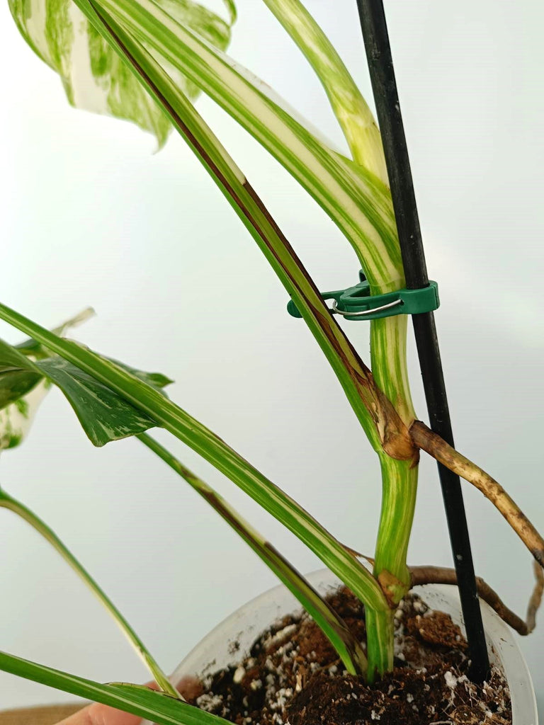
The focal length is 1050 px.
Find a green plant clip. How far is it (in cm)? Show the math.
Location: (377, 303)
Endpoints: (287, 306), (440, 300)
Span in the image = √((440 - 287)² + (306 - 300)²) = 153 px
Real span ≈ 5.0 cm
Depth = focal length × real span / span in the image = 1050 × 5.0 / 153 = 34.3 cm
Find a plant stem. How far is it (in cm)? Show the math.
Location: (275, 566)
Endpoints: (147, 435), (365, 672)
Span in the image = √((365 - 147)² + (672 - 435)²) = 322 px
Real span ≈ 12.5 cm
Depth = focal length × real span / span in the image = 1050 × 12.5 / 322 = 40.8 cm
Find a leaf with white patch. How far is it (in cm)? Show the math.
Location: (97, 403)
Endpoints: (42, 360), (138, 432)
Span in the image = √((138 - 42)² + (432 - 360)²) = 120 px
Real span ≈ 4.0 cm
Depth = focal length × real span / span in the image = 1050 × 4.0 / 120 = 35.0 cm
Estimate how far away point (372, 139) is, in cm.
35.7
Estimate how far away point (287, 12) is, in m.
0.35
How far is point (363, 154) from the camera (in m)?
0.36
